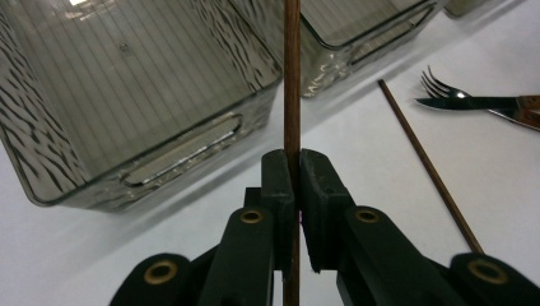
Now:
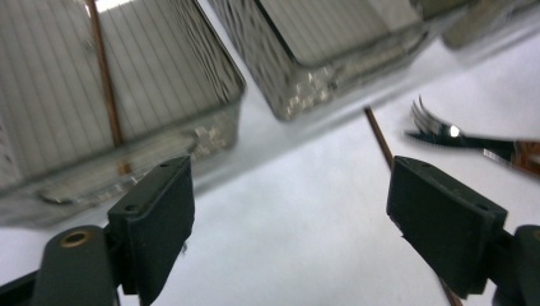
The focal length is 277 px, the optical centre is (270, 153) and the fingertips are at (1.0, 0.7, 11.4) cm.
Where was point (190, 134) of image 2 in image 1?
[236, 118]
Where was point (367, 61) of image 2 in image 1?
[381, 38]
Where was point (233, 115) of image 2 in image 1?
[271, 98]
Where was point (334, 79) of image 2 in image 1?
[353, 57]
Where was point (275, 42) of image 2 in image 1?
[302, 29]
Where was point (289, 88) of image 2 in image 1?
[314, 69]
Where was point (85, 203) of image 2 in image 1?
[151, 186]
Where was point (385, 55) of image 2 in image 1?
[394, 31]
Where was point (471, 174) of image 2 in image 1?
[479, 132]
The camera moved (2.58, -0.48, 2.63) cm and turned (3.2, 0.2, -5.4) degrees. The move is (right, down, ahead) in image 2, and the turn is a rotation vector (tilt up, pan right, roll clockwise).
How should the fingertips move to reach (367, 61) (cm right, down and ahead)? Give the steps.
In image 1: (381, 38)
Lens distortion: small
Corrected for the turn = (381, 38) rotated by (-3.2, -0.2, 5.4) degrees = (387, 66)
Disparity in x = 387 − 367 = 20 px
Pixels from centre = 387 − 270 = 117 px
Depth = (focal length × move right − pixels from centre × move ahead) / disparity = (277 × 2.58 − 117 × 2.63) / 20 = (714.66 − 307.71) / 20 = 406.95 / 20 = 20.3 cm
Right of the camera = (x − centre x) × depth / focal length = (367 − 270) × 20.3 / 277 = 7.1 cm
Down from the camera = (y − centre y) × depth / focal length = (61 − 153) × 20.3 / 277 = -6.7 cm
Offset = (right, down, depth) − fingertips = (7.1, -6.7, 20.3) − (1.0, 0.7, 11.4) = (6.1, -7.4, 8.9) cm
Would the fingertips close on that exact spot? no
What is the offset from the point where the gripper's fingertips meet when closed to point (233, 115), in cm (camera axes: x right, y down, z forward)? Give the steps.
In image 1: (271, 98)
Lens distortion: small
Corrected for the turn = (271, 98) rotated by (-3.2, -0.2, 5.4) degrees = (274, 114)
Disparity in x = 274 − 233 = 41 px
Pixels from centre = 274 − 270 = 4 px
Depth = (focal length × move right − pixels from centre × move ahead) / disparity = (277 × 2.58 − 4 × 2.63) / 41 = (714.66 − 10.52) / 41 = 704.14 / 41 = 17.2 cm
Right of the camera = (x − centre x) × depth / focal length = (233 − 270) × 17.2 / 277 = -2.3 cm
Down from the camera = (y − centre y) × depth / focal length = (115 − 153) × 17.2 / 277 = -2.4 cm
Offset = (right, down, depth) − fingertips = (-2.3, -2.4, 17.2) − (1.0, 0.7, 11.4) = (-3.3, -3.1, 5.8) cm
Would the fingertips close on that exact spot? no
